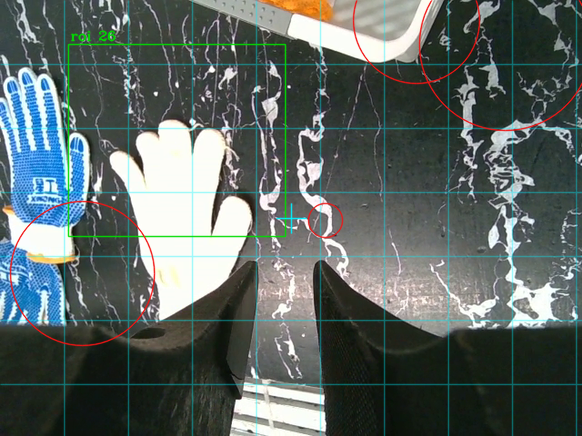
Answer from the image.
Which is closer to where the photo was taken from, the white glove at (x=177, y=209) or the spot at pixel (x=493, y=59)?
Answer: The spot at pixel (x=493, y=59).
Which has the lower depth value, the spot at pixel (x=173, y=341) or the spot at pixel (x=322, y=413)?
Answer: The spot at pixel (x=173, y=341).
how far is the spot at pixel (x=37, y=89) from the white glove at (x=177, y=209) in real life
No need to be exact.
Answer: 22 centimeters.
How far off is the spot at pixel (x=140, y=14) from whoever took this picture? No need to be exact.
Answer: 32 centimeters.
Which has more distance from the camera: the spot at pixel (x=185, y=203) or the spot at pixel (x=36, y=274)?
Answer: The spot at pixel (x=36, y=274).
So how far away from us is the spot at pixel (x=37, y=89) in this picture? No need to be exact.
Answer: 39 centimeters.
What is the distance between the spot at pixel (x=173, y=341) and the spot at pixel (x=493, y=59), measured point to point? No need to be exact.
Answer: 25 centimeters.
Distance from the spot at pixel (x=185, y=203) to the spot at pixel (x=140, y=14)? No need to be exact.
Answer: 18 centimeters.
